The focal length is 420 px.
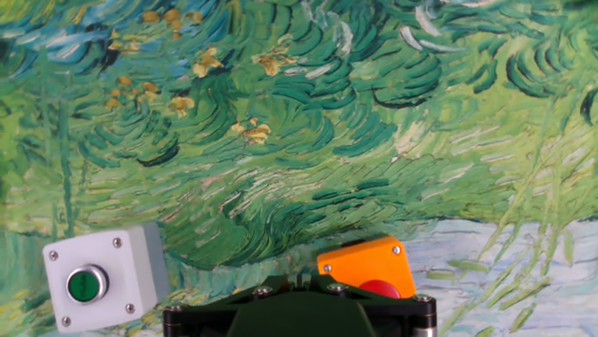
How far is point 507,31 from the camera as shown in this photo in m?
0.413

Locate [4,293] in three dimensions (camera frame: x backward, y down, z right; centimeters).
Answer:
(-40.9, 11.6, -29.1)

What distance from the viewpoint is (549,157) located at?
16.21 inches

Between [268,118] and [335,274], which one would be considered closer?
[335,274]

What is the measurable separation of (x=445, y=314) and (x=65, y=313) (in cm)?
33.5

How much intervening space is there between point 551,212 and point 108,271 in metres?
0.405

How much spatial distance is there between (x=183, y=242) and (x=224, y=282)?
55 mm

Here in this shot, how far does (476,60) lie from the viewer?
41.3 cm

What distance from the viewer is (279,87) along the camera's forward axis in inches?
16.23

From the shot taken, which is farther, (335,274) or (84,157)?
(84,157)

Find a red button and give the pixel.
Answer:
[377,289]

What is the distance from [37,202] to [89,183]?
0.053 m

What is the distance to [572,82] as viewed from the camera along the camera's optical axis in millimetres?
412

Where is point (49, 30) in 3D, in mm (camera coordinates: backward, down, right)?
(-412, -140, -247)

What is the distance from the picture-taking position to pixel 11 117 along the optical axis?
1.350 feet

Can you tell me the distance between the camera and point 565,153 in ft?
1.350

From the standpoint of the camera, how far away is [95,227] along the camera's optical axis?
411 millimetres

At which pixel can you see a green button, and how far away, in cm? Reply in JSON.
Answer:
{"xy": [101, 277], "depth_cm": 32.9}
